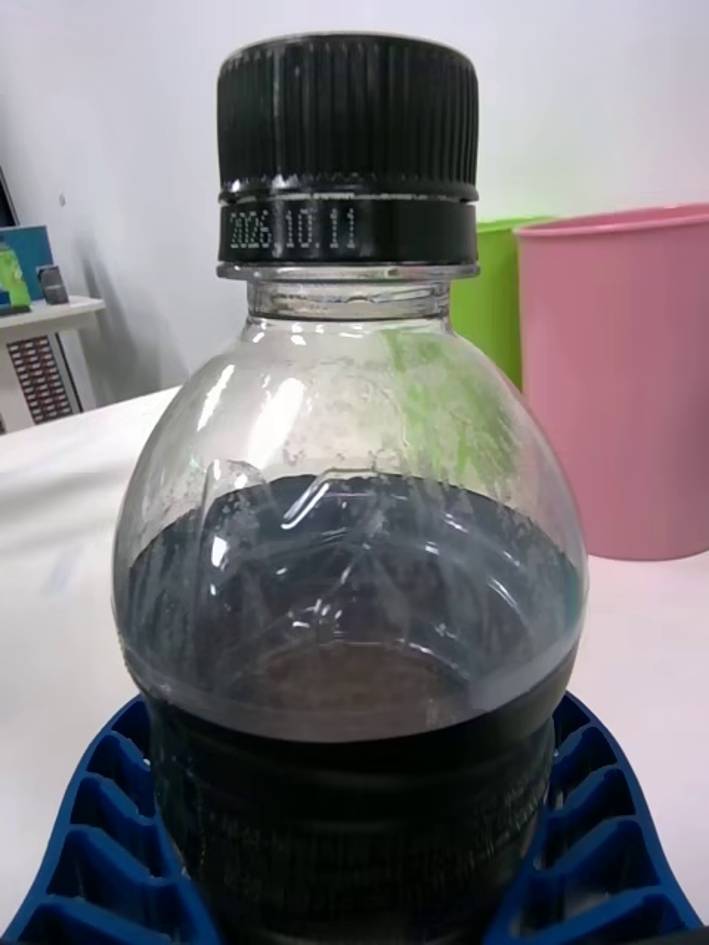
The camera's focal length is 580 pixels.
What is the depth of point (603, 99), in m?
0.48
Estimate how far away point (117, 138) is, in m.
1.43
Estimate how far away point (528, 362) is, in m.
0.42
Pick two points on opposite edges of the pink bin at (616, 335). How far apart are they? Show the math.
True size ≈ 26.2 cm
Edge pixels: (612, 215), (625, 557)
Size in the image = √((625 - 612)² + (557 - 215)²) = 342 px
